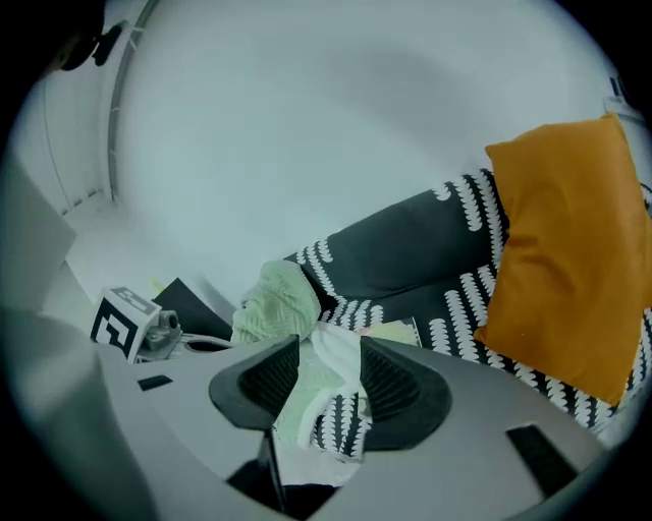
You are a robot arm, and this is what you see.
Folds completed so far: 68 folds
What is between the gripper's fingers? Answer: Pale green and white fabric appears between the fingers, though I can't tell whether they are gripping it.
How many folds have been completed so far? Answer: So far, 68 folds have been completed.
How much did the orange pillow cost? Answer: The photo can't show what the orange pillow cost.
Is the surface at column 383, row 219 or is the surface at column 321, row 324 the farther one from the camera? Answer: The surface at column 321, row 324.
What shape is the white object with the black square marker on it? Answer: It is shaped like a box or cube.
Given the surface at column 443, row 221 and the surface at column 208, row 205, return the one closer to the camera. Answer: The surface at column 443, row 221.
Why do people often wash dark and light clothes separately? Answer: They do it so that dye from the dark clothes doesn't stain the light ones.
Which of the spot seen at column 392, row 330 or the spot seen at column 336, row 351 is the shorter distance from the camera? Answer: The spot seen at column 392, row 330.
